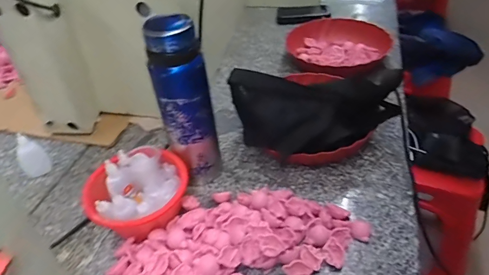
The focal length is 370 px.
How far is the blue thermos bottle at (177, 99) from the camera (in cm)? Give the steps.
Edge pixels: (161, 15), (207, 182)
Physical size ≈ 26.2 cm
Apparent size = √((207 − 161)² + (182 − 15)²) = 173 px
Distance from the camera = focal length × physical size ÷ apparent size = 370 × 26.2 ÷ 173 = 56.0 cm
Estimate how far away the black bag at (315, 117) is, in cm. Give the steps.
Edge pixels: (235, 109), (400, 109)
Physical size ≈ 27.0 cm
Apparent size = 400 − 235 = 165 px
Distance from the camera = focal length × physical size ÷ apparent size = 370 × 27.0 ÷ 165 = 60.5 cm
